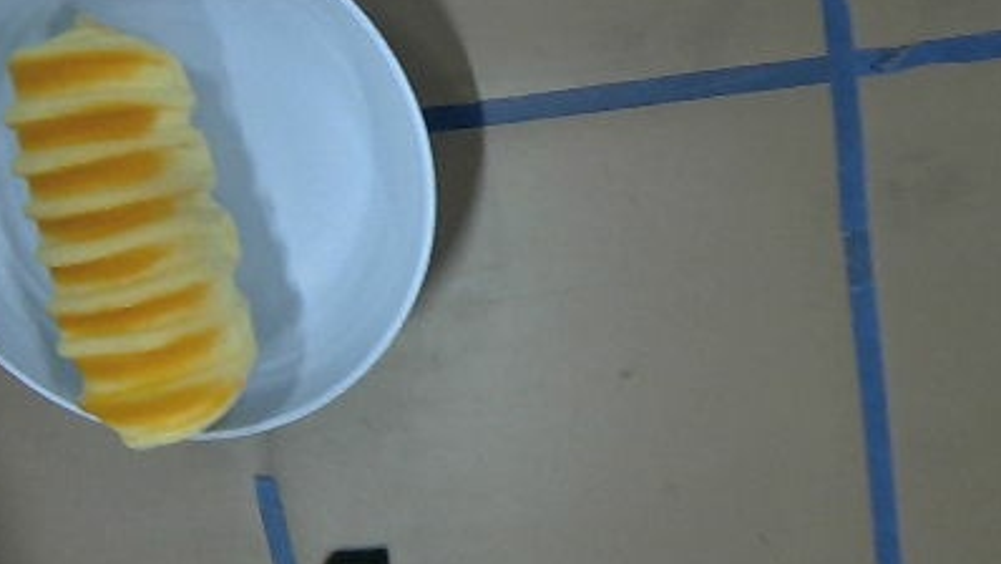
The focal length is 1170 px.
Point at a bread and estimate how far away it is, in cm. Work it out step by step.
Location: (129, 235)
Opposite edges: (86, 22), (181, 442)
Apparent span = sqrt((181 - 86)^2 + (442 - 22)^2) = 431 px
Real span ≈ 15.3 cm
Depth = focal length * real span / apparent span = 1170 * 15.3 / 431 = 41.5 cm
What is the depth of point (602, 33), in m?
0.423
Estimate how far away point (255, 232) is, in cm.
45.1
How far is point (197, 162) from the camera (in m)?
0.421
